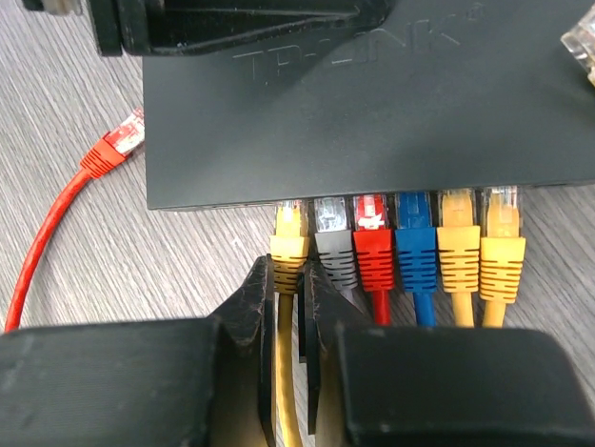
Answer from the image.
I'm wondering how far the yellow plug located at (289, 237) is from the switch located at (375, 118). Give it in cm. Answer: 5.1cm
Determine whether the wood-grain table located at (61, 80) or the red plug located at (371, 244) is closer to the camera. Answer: the red plug
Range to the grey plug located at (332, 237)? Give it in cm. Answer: 13.4cm
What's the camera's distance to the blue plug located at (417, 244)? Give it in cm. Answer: 12.5cm
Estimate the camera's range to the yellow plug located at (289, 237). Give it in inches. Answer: 5.4in
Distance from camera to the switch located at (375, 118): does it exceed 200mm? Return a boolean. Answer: false
